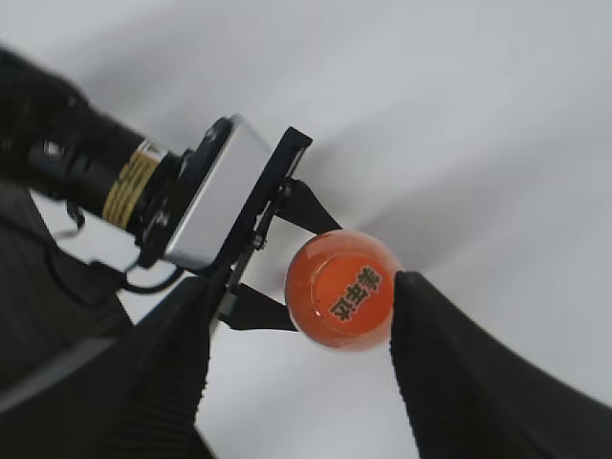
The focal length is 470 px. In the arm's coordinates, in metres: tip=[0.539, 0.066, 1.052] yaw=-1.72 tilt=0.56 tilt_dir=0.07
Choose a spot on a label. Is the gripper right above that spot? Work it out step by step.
Label: at (135, 176)
Going straight down, the gripper lands at: (321, 296)
Error right in the image ≈ -0.116 m
Error up in the image ≈ 0.064 m
Image right, in the arm's axes = (cos(yaw), sin(yaw)) = (cos(-1.72), sin(-1.72)) = (-0.149, -0.989)
Image up, in the arm's axes = (-sin(yaw), cos(yaw)) = (0.989, -0.149)
Move = error right * image right + error up * image up = -0.116 * (-0.149, -0.989) + 0.064 * (0.989, -0.149) = (0.081, 0.105) m
New position = tip + move = (0.539, 0.066) + (0.081, 0.105) = (0.620, 0.171) m
Distance to move = sqrt(0.081^2 + 0.105^2) = 0.133 m
Lined up (within 0.02 m)? 0.133 >= 0.02, so no
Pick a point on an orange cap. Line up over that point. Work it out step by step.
Orange cap: at (338, 286)
Going straight down, the gripper lands at: (321, 296)
Error right in the image ≈ 0.007 m
Error up in the image ≈ 0.003 m
Image right, in the arm's axes = (cos(yaw), sin(yaw)) = (cos(-1.72), sin(-1.72)) = (-0.149, -0.989)
Image up, in the arm's axes = (-sin(yaw), cos(yaw)) = (0.989, -0.149)
Move = error right * image right + error up * image up = 0.007 * (-0.149, -0.989) + 0.003 * (0.989, -0.149) = (0.002, -0.007) m
New position = tip + move = (0.539, 0.066) + (0.002, -0.007) = (0.541, 0.059) m
Distance to move = sqrt(0.002^2 + (-0.007)^2) = 0.007 m
Lined up before the move (within 0.02 m)? 0.007 < 0.02, so yes
